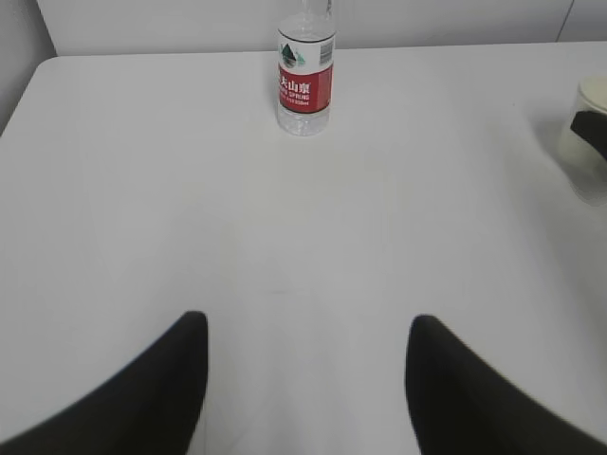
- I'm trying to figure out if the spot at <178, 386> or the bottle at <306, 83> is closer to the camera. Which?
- The spot at <178, 386>.
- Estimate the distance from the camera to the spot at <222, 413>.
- 33.4 centimetres.
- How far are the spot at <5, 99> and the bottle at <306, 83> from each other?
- 40.1 centimetres.
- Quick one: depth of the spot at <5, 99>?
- 60.5 centimetres.
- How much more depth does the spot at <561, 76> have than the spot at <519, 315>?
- 27.2 centimetres.
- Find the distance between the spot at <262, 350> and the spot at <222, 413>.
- 5.4 centimetres.
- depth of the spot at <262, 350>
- 36.7 centimetres.
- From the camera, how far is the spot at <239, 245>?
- 44.0 centimetres.
